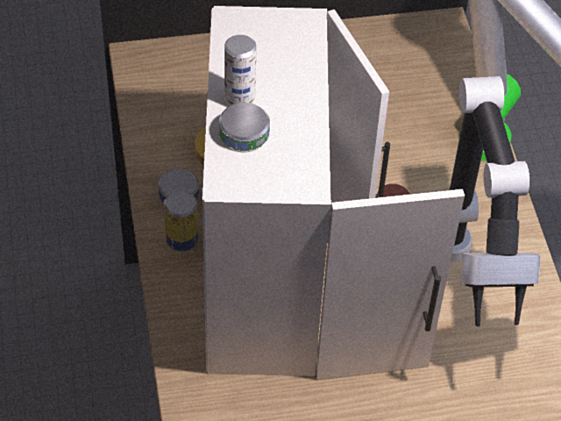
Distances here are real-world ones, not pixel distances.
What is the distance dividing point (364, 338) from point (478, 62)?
64.8cm

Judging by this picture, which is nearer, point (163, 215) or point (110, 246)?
point (163, 215)

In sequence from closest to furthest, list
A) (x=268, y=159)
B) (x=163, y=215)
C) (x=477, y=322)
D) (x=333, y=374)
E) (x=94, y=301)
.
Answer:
(x=268, y=159) → (x=477, y=322) → (x=333, y=374) → (x=163, y=215) → (x=94, y=301)

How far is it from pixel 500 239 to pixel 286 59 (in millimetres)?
493

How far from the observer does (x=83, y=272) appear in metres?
3.936

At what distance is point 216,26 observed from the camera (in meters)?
2.574

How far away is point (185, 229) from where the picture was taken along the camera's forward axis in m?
2.864

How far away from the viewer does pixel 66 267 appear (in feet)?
12.942

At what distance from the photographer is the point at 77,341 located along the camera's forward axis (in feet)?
12.462

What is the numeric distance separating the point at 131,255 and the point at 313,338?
1366 millimetres

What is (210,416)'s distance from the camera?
8.838 feet

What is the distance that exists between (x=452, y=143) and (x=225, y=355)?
0.764m

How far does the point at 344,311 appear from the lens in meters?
2.574

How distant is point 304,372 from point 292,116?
554 millimetres

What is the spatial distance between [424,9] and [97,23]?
1475mm

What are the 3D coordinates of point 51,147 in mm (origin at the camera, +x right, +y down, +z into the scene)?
(-669, -183, 4204)

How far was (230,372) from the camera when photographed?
274.4cm

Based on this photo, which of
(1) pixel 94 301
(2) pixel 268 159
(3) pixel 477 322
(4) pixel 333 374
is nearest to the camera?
(2) pixel 268 159

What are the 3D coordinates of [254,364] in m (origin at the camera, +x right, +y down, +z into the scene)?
(-0.049, 0.291, 2.722)

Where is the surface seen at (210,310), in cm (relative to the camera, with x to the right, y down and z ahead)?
(-12.5, 17.8, 257.7)

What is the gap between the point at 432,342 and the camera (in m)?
2.703

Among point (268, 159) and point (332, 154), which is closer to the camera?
point (268, 159)
